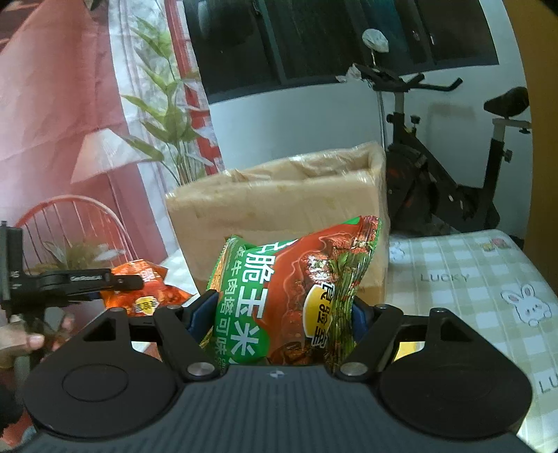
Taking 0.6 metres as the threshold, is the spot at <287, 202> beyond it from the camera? No.
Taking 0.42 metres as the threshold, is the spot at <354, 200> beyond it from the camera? No.
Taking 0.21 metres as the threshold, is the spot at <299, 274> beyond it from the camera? No.
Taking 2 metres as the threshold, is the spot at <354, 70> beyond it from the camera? No.
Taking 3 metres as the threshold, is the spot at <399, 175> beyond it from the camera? No.
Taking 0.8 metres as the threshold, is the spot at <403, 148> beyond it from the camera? Yes.
